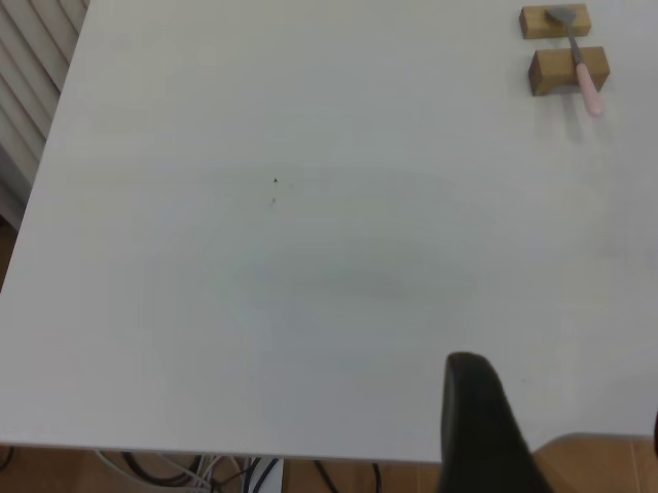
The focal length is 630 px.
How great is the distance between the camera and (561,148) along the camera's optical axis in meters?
0.557

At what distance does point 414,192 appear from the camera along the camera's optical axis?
0.544m

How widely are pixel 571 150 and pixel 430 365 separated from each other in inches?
9.27

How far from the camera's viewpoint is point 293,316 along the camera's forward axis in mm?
496

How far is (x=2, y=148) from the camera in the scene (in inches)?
29.23

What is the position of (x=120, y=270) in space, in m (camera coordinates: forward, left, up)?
(0.522, 0.178, -0.014)

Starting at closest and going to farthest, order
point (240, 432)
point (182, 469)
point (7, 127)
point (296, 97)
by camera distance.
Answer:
1. point (240, 432)
2. point (296, 97)
3. point (7, 127)
4. point (182, 469)

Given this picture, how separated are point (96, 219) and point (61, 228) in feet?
0.098

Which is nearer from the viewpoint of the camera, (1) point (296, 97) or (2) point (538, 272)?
(2) point (538, 272)

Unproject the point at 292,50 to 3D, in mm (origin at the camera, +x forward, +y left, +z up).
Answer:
(627, 43, 202)

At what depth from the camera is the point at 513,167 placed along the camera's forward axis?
550mm

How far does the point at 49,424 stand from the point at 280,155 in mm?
286

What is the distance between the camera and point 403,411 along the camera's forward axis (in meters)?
0.459

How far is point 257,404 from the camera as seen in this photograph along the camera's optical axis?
0.467 m

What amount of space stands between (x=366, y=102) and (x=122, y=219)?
245 millimetres

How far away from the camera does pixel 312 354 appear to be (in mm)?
481

